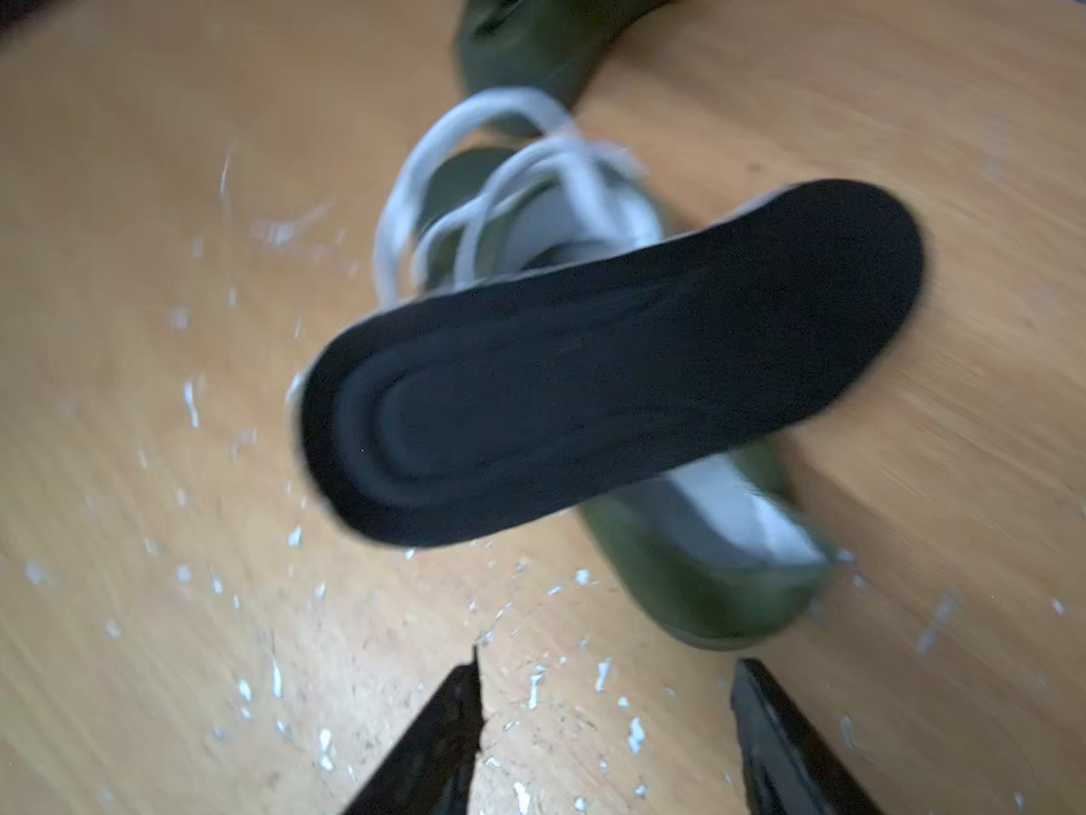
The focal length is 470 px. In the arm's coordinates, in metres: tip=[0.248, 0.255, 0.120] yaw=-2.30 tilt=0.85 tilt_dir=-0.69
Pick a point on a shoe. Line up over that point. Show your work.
Shoe: pixel (523, 42)
Spot straight below the gripper: (603, 655)
Offset right in the image ≈ -0.042 m
Offset up in the image ≈ 0.284 m
Image right, in the arm's axes = (cos(yaw), sin(yaw)) = (cos(-2.30), sin(-2.30)) = (-0.666, -0.746)
Image up, in the arm's axes = (-sin(yaw), cos(yaw)) = (0.746, -0.666)
Move = offset right × image right + offset up × image up = -0.042 × (-0.666, -0.746) + 0.284 × (0.746, -0.666) = (0.240, -0.158) m
Goal = tip + move = (0.248, 0.255) + (0.240, -0.158) = (0.488, 0.097) m
Length of the move = √(0.240² + (-0.158)²) = 0.287 m
Already lined up (within 0.02 m)? 0.287 ≥ 0.02, so no
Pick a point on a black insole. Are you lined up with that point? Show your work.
Black insole: pixel (504, 400)
Spot straight below the gripper: (603, 655)
Offset right in the image ≈ -0.029 m
Offset up in the image ≈ 0.070 m
Image right, in the arm's axes = (cos(yaw), sin(yaw)) = (cos(-2.30), sin(-2.30)) = (-0.666, -0.746)
Image up, in the arm's axes = (-sin(yaw), cos(yaw)) = (0.746, -0.666)
Move = offset right × image right + offset up × image up = -0.029 × (-0.666, -0.746) + 0.070 × (0.746, -0.666) = (0.072, -0.025) m
Goal = tip + move = (0.248, 0.255) + (0.072, -0.025) = (0.320, 0.230) m
Length of the move = √(0.072² + (-0.025)²) = 0.076 m
Lined up (within 0.02 m)? 0.076 ≥ 0.02, so no
